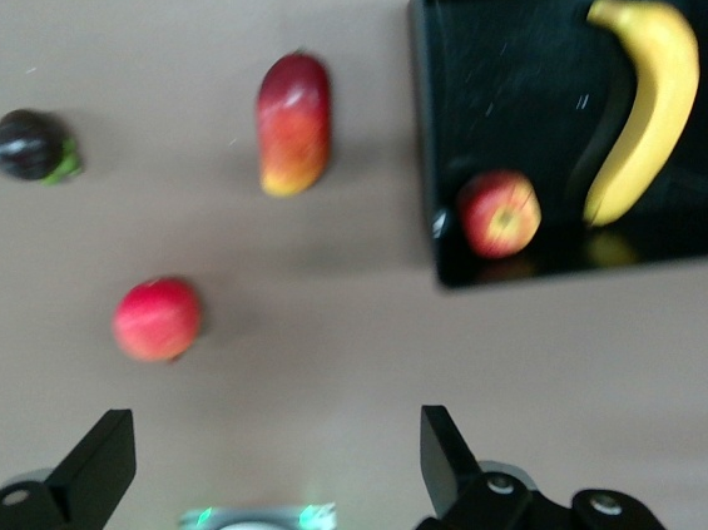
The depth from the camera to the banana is 38.6 cm.
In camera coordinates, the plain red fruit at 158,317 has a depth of 45.5 cm.
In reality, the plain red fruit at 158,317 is 8.1 cm wide.
